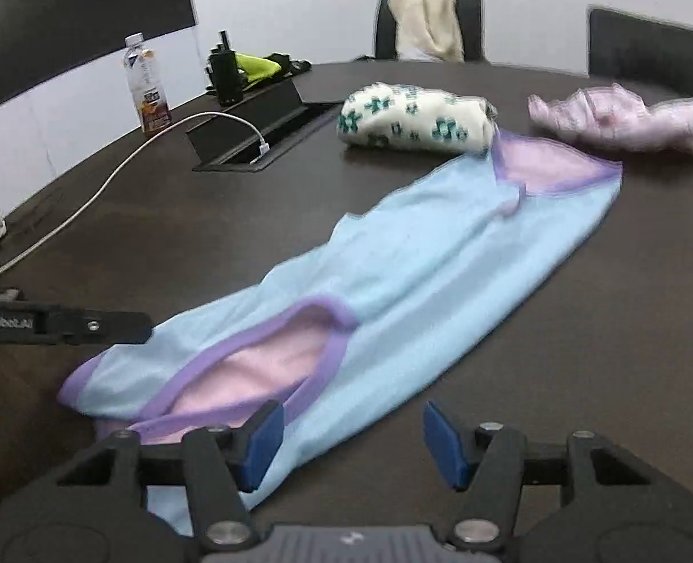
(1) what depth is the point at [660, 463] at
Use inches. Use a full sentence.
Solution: The image puts the point at [660, 463] at a depth of 6.0 in.
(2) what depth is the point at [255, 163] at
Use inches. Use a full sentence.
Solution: The image puts the point at [255, 163] at a depth of 19.8 in.
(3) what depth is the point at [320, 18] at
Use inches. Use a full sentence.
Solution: The image puts the point at [320, 18] at a depth of 94.7 in.
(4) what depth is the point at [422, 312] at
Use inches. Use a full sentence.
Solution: The image puts the point at [422, 312] at a depth of 9.6 in.
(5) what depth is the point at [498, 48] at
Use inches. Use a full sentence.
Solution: The image puts the point at [498, 48] at a depth of 83.4 in.
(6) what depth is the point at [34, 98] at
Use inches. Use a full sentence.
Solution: The image puts the point at [34, 98] at a depth of 57.4 in.
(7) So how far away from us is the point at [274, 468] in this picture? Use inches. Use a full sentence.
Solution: The image puts the point at [274, 468] at a depth of 7.0 in.
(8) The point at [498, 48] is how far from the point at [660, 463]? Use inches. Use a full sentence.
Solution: The point at [660, 463] and the point at [498, 48] sit about 100.9 in from each other.
